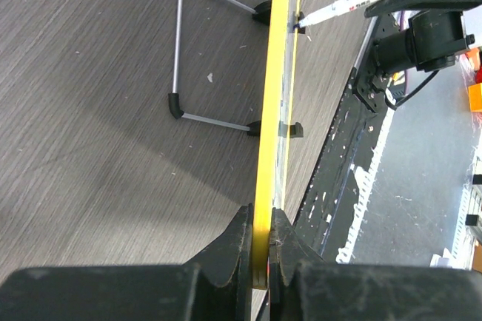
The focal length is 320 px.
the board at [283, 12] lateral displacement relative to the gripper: right 1.0 cm
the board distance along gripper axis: 4.1 cm
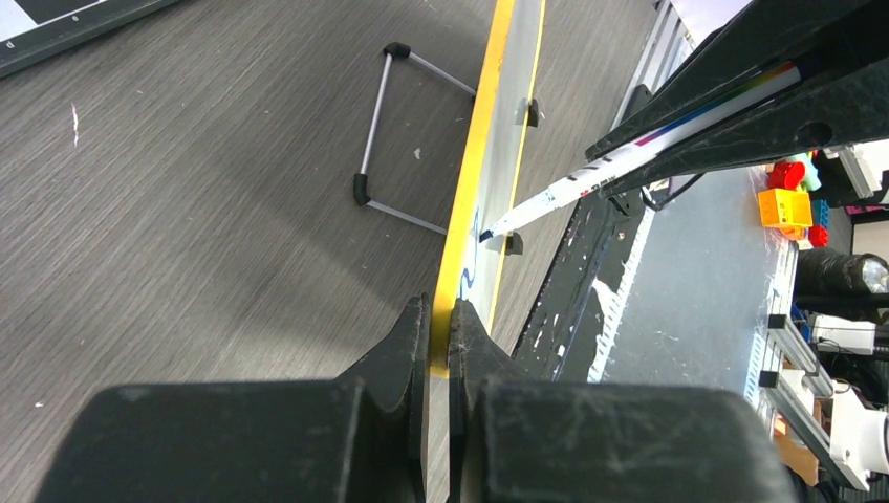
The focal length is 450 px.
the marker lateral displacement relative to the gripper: right 7.5 cm
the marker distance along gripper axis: 5.6 cm
